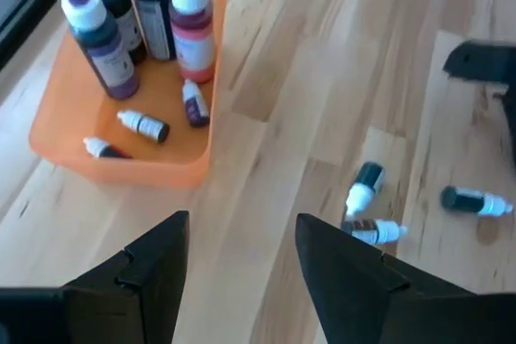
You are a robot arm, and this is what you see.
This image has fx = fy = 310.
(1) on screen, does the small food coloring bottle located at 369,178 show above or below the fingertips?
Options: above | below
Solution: above
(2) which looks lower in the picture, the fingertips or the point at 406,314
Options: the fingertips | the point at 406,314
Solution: the point at 406,314
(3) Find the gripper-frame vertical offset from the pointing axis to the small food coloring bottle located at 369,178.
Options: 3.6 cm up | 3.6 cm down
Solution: 3.6 cm down
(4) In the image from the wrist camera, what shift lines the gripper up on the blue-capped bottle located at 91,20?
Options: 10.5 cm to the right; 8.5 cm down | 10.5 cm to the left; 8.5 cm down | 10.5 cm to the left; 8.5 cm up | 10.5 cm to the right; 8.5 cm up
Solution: 10.5 cm to the left; 8.5 cm up
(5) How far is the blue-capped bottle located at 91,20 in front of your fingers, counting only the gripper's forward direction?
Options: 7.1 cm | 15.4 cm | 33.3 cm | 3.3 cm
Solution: 15.4 cm
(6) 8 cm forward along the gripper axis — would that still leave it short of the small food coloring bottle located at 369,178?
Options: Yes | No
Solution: Yes
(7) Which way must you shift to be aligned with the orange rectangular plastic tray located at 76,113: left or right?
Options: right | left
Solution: left
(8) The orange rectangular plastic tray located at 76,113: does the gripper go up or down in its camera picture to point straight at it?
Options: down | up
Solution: up
